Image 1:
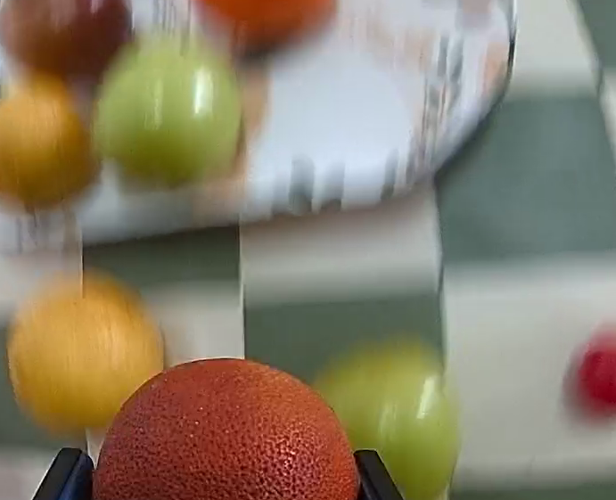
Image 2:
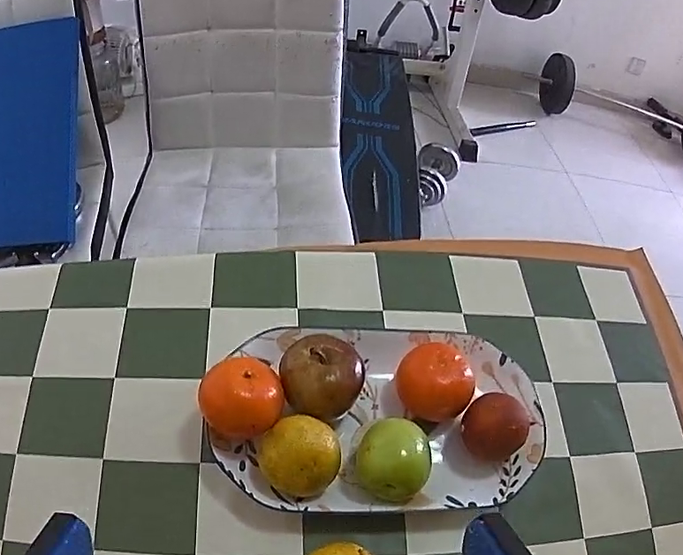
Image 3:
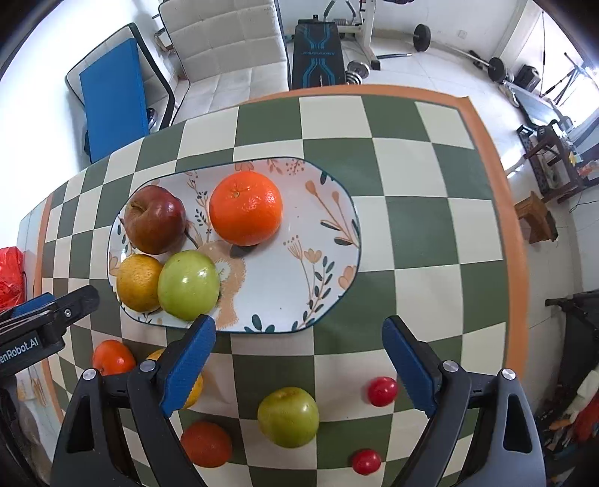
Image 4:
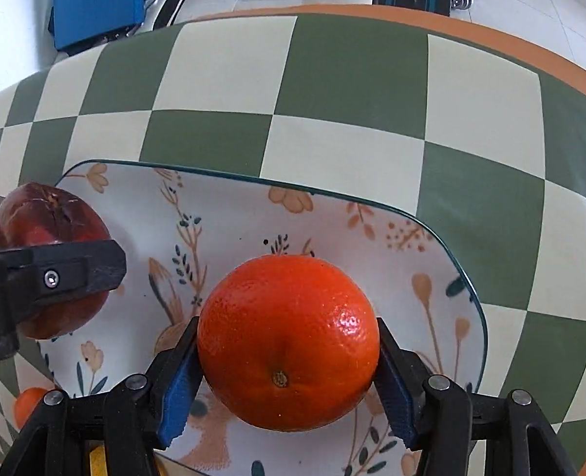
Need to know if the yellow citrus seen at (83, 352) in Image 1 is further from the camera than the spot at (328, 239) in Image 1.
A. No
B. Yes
A

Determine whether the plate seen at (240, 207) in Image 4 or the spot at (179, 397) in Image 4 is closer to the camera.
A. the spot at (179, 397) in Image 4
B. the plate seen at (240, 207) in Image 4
A

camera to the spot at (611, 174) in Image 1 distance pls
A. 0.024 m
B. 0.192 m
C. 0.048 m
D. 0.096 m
B

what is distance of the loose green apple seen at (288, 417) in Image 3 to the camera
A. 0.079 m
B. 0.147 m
B

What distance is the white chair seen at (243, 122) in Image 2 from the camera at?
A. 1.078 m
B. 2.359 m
A

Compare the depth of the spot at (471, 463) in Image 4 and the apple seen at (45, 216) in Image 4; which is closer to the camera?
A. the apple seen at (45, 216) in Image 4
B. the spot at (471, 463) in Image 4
A

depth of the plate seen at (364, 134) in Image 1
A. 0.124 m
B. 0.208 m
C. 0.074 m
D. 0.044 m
B

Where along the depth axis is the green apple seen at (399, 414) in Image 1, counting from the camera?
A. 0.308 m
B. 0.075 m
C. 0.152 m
C

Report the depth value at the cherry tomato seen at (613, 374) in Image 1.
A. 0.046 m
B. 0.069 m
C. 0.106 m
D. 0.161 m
D

